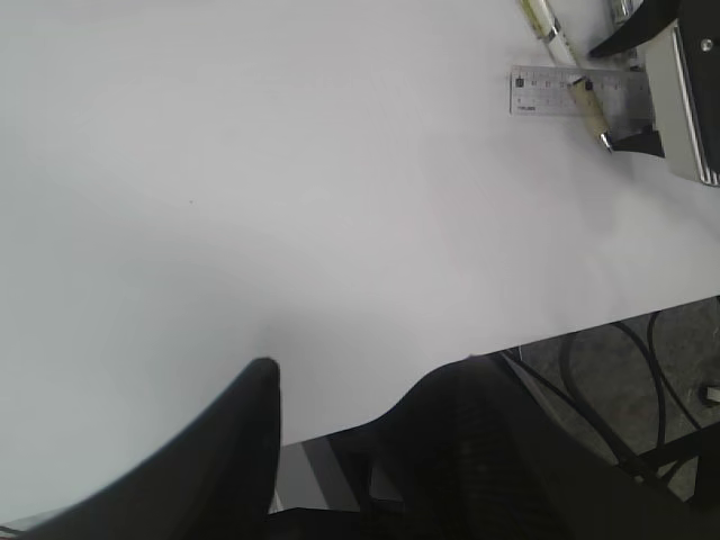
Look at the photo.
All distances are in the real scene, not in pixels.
A straight line from pixel (x=7, y=243) to pixel (x=676, y=289) would be 40.6 cm long.
A straight line from the ruler seen at (x=552, y=92) to pixel (x=530, y=297) would be 12.8 cm long.
A straight line from pixel (x=309, y=372) to pixel (x=254, y=215) would be 9.5 cm long.
A straight line from pixel (x=296, y=280) to pixel (x=647, y=429) would be 131.8 cm long.
